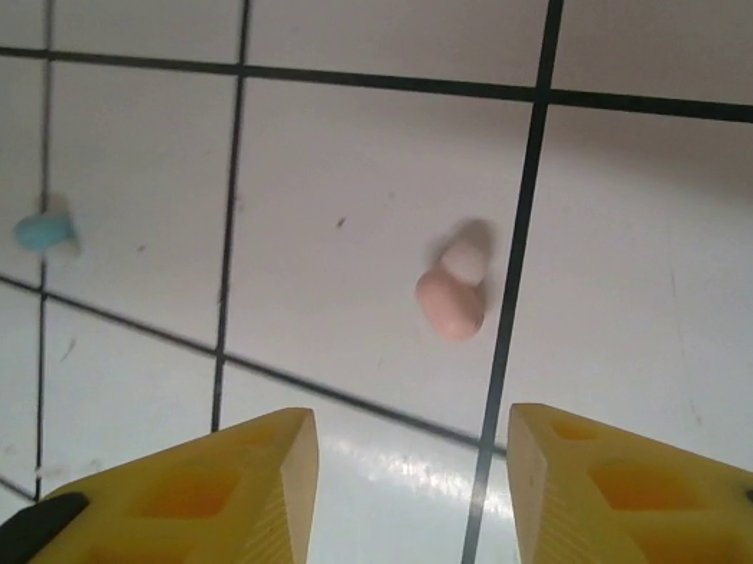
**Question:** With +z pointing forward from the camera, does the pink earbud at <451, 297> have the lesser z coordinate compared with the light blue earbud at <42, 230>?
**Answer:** yes

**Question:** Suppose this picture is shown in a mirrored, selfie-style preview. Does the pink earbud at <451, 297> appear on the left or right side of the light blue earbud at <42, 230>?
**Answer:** left

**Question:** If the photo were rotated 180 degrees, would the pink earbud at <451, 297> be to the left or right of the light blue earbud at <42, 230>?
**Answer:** left

